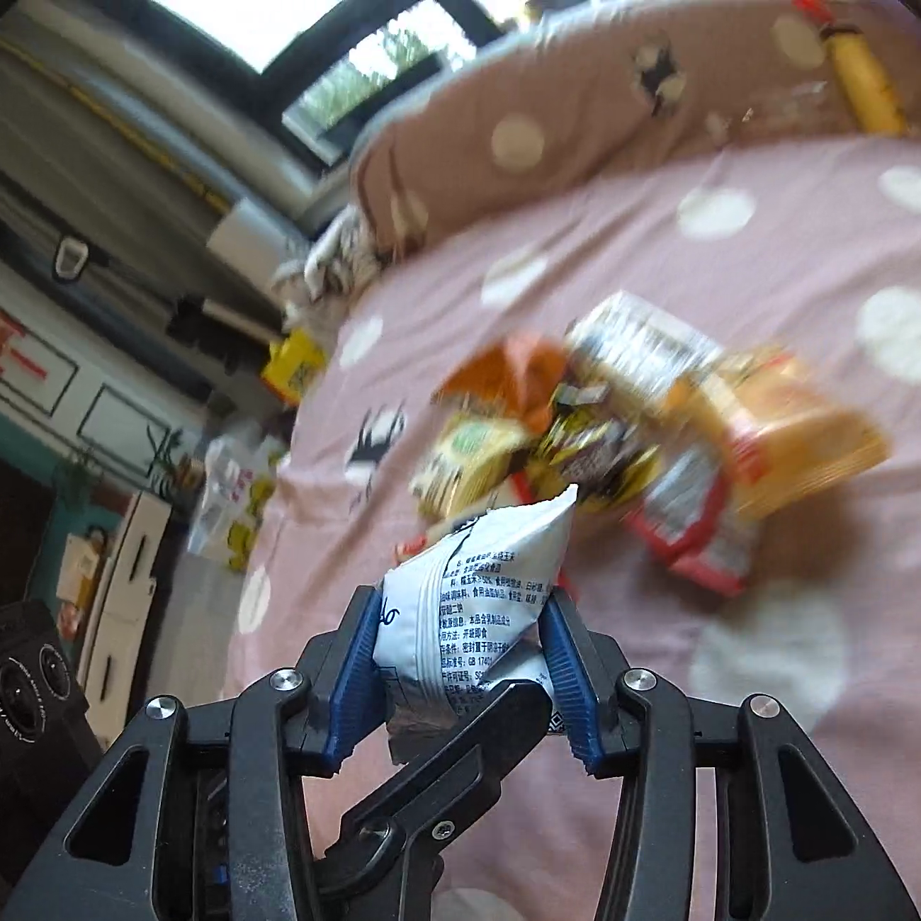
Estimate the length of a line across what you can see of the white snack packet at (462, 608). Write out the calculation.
True size: about 3.9 cm
Endpoints: (383, 598), (537, 618)
Size in pixels = sqrt((537 - 383)^2 + (618 - 598)^2) = 155 px
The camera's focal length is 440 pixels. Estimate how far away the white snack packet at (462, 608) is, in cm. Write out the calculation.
Distance from the camera = focal length * true size / size in pixels = 440 * 3.9 / 155 = 11.1 cm
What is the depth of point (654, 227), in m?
0.285
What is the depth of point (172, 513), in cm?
178.4
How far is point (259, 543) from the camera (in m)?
0.407
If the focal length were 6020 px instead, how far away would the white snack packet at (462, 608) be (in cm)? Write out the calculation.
Distance from the camera = focal length * true size / size in pixels = 6020 * 3.9 / 155 = 151.5 cm
